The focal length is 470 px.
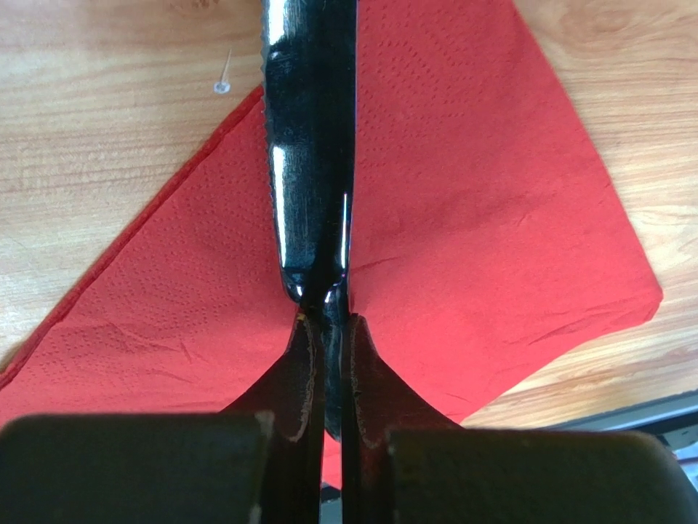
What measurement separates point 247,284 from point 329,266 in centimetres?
2.8

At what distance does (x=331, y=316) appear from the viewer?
0.446 feet

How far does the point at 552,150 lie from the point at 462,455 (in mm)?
116

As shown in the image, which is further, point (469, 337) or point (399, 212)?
point (469, 337)

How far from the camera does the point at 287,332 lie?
0.158m

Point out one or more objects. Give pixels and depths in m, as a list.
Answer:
- utensil (308,164): 0.104 m
- napkin (499,218): 0.145 m

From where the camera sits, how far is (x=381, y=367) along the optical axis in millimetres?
99

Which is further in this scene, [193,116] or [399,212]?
[399,212]

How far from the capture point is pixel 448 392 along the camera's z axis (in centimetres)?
22.6

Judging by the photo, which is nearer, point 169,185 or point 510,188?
point 169,185

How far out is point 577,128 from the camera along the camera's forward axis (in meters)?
0.126

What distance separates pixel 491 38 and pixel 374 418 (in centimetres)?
8.1

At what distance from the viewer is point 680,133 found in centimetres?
14.2

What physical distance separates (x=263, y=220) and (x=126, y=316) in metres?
0.051

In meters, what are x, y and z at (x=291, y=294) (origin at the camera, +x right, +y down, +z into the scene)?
(-0.016, 0.009, 0.132)

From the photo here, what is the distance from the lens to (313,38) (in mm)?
87

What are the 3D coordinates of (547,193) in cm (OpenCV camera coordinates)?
(5.9, -2.0, 14.1)

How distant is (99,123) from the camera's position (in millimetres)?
93
